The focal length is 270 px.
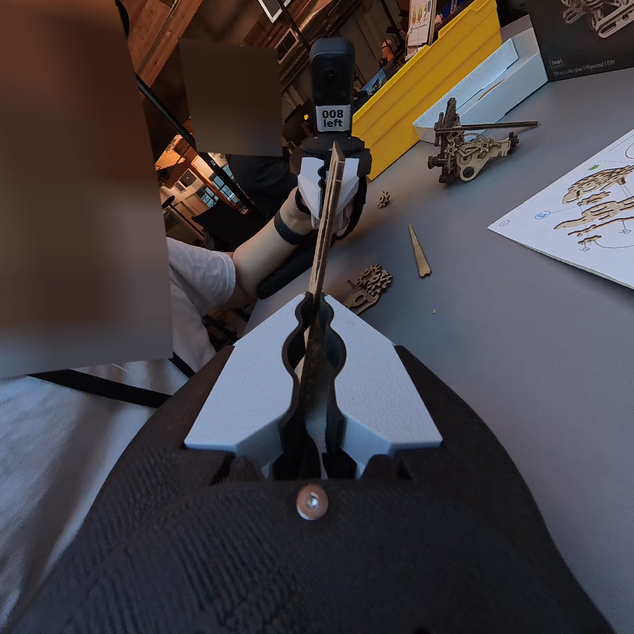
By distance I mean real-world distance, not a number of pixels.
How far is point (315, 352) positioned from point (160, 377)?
0.686ft

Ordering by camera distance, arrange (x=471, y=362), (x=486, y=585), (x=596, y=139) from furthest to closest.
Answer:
(x=596, y=139)
(x=471, y=362)
(x=486, y=585)

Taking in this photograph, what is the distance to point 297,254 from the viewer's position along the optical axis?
47.1 cm

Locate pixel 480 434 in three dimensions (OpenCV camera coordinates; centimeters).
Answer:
(4.1, 2.9, 6.6)

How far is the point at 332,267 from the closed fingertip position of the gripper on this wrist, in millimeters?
229

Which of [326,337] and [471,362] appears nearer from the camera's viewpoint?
[326,337]

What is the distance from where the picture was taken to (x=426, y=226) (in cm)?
27.5

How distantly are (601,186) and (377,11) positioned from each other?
7320mm

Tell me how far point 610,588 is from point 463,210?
0.825ft

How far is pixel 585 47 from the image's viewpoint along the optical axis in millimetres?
241

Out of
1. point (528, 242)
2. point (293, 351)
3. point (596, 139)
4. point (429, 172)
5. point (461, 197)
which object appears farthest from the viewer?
point (429, 172)

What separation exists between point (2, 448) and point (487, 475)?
1.091ft

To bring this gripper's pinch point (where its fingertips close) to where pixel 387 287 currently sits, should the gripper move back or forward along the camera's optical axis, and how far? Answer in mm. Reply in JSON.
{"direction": "forward", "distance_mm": 95}

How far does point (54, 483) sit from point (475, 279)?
0.374 meters

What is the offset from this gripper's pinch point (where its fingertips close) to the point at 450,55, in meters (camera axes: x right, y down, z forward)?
(0.214, -0.403, 0.270)

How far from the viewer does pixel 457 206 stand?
259 mm

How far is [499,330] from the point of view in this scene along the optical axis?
147 millimetres

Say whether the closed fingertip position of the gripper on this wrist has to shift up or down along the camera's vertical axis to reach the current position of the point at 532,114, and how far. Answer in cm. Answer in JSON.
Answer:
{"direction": "up", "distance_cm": 19.9}

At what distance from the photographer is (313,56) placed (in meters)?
0.255

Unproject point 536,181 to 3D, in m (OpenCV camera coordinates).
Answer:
(0.171, -0.105, 0.207)

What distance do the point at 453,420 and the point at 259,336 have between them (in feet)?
0.223

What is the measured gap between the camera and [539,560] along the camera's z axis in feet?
0.151

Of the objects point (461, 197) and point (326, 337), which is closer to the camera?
point (326, 337)

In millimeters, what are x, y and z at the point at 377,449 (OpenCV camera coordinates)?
(15, 32, 65)

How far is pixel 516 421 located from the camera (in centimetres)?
11.4

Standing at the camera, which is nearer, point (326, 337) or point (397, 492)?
point (397, 492)

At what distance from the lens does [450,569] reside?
0.042 metres
